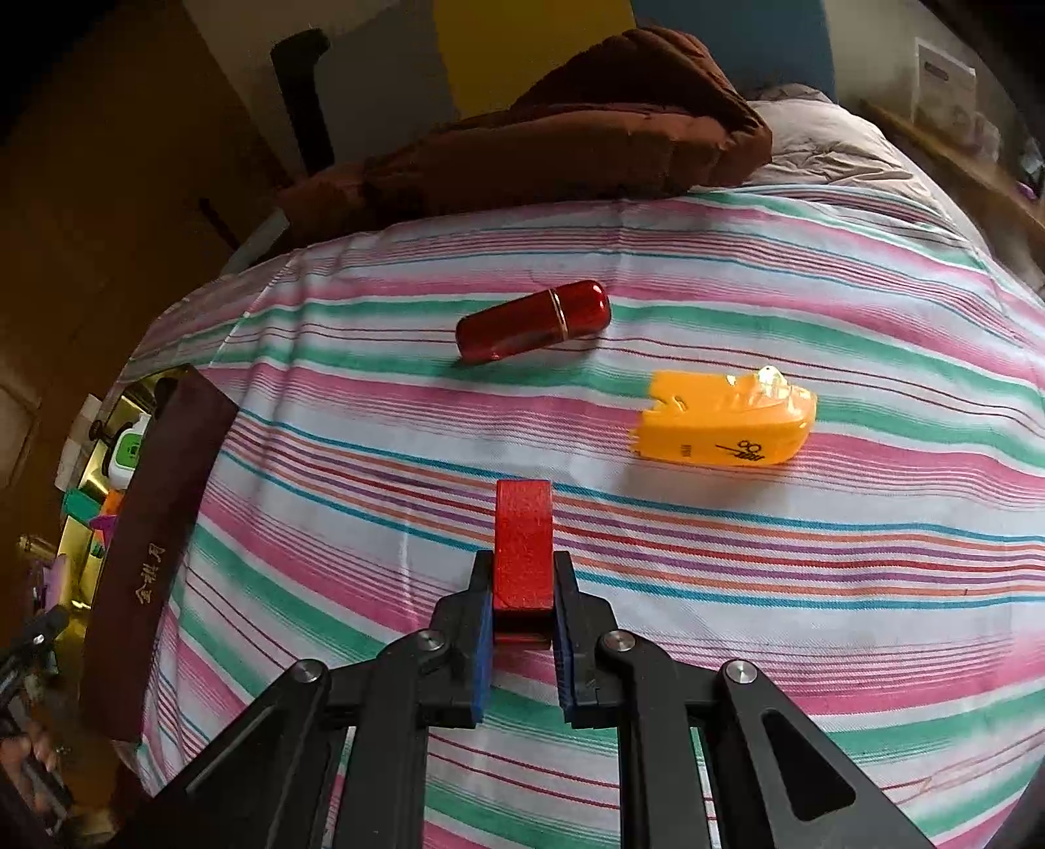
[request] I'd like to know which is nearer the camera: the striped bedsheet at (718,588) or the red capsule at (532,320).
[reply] The nearer one is the striped bedsheet.
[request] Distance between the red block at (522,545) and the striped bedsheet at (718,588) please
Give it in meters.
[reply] Somewhere around 0.07 meters.
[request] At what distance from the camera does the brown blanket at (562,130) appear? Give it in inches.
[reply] About 8 inches.
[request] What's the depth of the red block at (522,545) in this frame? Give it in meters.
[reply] About 0.11 meters from the camera.
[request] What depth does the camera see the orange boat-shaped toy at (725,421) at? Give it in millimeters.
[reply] Close to 125 millimeters.
